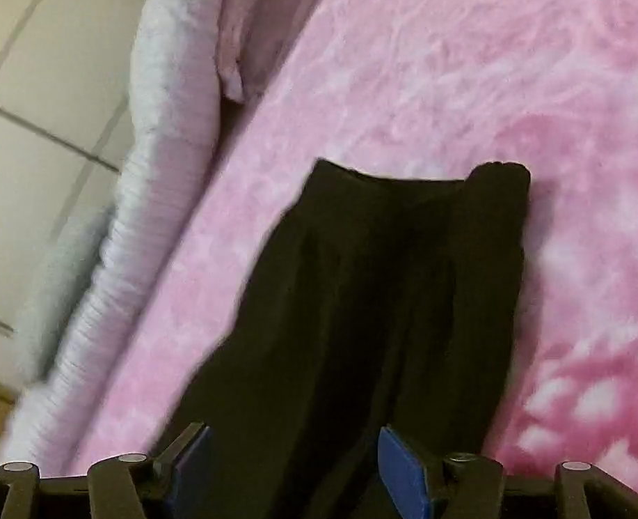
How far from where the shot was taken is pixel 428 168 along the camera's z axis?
31.4cm

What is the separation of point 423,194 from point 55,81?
7.063 feet

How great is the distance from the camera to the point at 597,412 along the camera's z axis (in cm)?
15.2

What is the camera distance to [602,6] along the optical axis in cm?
22.7

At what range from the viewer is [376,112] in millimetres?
414

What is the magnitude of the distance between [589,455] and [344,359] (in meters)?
0.120

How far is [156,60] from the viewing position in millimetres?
811

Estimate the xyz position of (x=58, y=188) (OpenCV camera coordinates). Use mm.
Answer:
(-1136, -335, 2087)

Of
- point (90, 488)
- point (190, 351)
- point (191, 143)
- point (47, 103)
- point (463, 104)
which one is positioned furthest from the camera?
point (47, 103)

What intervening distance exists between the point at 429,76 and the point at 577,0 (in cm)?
13.5

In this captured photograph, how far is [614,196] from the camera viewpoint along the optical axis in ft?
0.608

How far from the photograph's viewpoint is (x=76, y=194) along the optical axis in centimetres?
212.5

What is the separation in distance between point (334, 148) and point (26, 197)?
205.6 centimetres

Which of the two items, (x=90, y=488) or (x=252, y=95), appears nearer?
(x=90, y=488)

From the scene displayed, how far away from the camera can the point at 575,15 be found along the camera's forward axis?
0.245 metres

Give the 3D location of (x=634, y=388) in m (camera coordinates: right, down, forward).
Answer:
(0.104, 0.039, 0.144)

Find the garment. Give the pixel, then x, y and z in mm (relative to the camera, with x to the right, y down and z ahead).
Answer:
(376, 301), at (27, 19, 242)
